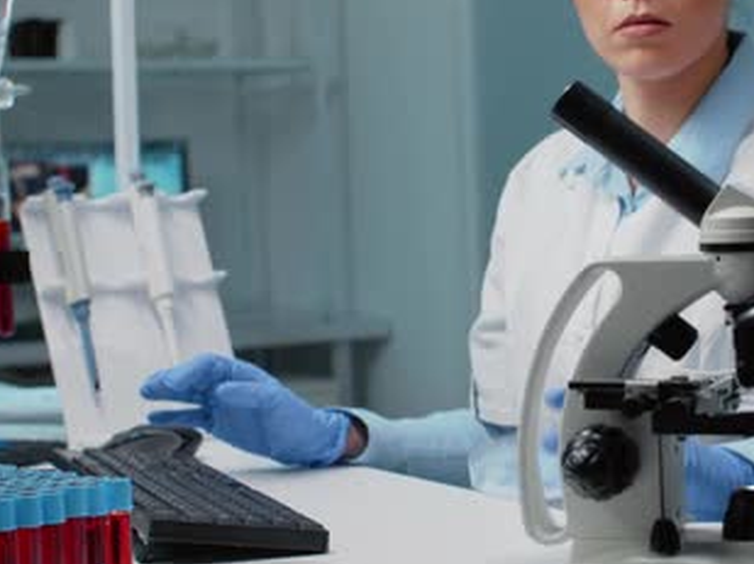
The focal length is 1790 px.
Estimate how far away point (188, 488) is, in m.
1.31
